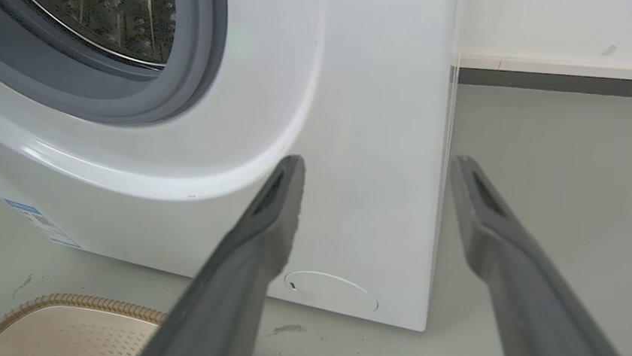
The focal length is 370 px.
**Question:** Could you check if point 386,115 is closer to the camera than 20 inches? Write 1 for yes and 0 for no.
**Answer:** 1

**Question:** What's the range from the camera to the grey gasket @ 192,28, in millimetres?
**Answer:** around 243 millimetres

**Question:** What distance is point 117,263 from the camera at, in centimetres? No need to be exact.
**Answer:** around 65 centimetres

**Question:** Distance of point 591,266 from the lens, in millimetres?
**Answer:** around 486 millimetres

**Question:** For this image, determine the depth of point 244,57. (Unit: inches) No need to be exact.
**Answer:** around 10 inches

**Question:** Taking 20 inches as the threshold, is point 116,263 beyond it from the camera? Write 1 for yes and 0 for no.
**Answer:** 1

